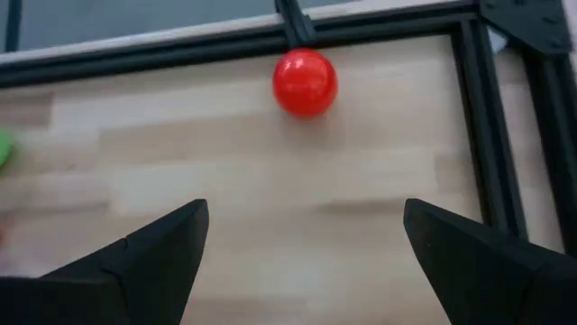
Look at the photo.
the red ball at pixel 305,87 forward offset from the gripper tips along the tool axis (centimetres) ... 13.8
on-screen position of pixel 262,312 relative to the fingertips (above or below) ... below
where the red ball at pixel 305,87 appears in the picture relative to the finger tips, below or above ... above
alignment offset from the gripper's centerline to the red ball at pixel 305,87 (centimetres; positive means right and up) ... 0.3, 3.0
